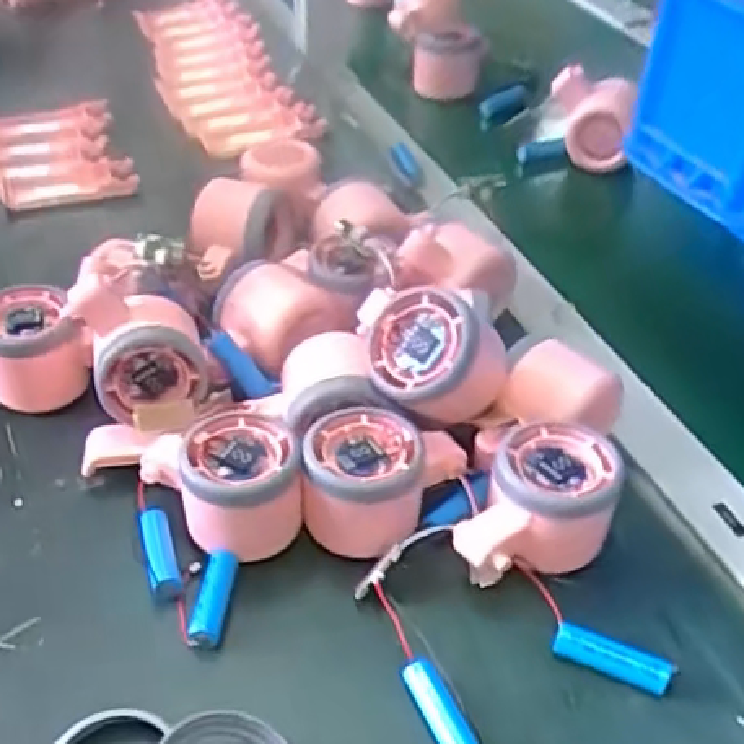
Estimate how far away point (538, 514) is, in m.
0.405
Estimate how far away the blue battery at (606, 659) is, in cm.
39.4
